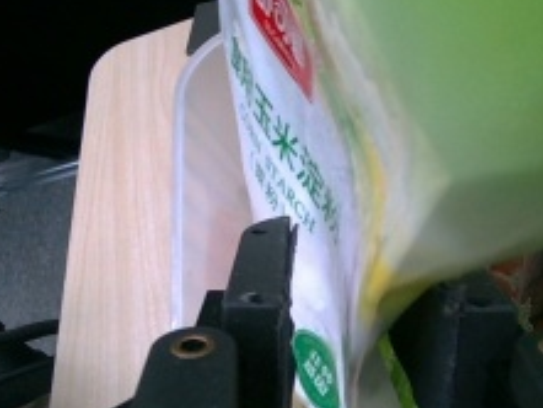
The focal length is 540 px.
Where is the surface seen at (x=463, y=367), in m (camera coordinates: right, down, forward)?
(0.027, 0.023, 0.074)

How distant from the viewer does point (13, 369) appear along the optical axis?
513 millimetres

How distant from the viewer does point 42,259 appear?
3.664 feet

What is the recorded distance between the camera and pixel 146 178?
0.975 ft

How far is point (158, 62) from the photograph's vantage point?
1.125 ft

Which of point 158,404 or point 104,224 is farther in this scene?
point 104,224

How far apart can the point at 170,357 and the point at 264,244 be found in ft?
0.100

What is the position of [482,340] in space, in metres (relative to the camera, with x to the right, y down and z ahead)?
(0.030, 0.019, 0.074)

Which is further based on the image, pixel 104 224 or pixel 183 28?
pixel 183 28

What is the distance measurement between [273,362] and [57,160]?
1.279 m

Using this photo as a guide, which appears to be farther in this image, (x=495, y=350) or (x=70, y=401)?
(x=70, y=401)

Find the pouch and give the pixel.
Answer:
[509, 84]

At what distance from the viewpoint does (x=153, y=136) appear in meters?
0.312

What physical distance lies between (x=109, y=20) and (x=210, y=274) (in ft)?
2.750

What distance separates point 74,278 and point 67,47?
763 millimetres

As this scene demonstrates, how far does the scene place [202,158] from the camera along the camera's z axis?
179 mm

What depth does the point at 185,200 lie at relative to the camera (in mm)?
161

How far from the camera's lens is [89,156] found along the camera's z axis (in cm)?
32.1
